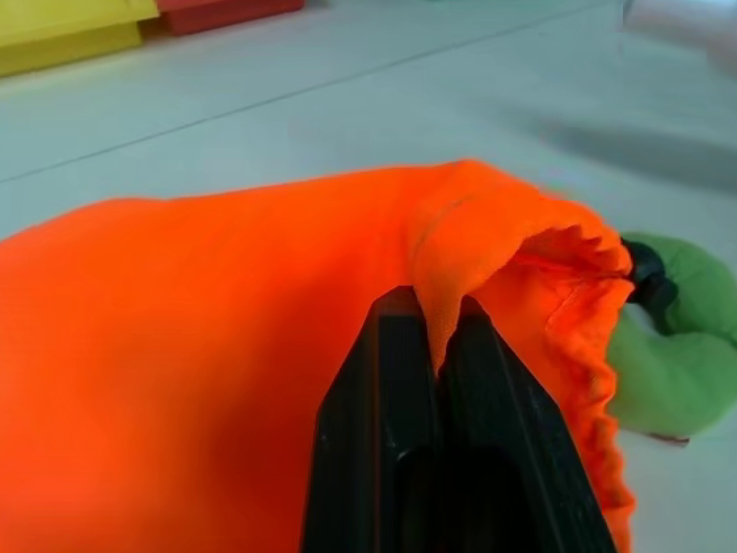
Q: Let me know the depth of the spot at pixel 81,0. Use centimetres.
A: 28.8 cm
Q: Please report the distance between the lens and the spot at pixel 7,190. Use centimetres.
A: 23.3 cm
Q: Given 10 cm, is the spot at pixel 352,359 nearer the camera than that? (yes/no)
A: Yes
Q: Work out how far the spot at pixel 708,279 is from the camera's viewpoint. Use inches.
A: 6.1 in
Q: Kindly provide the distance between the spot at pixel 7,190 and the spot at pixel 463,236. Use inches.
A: 9.4 in
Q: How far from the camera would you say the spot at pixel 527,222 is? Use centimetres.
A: 7.8 cm
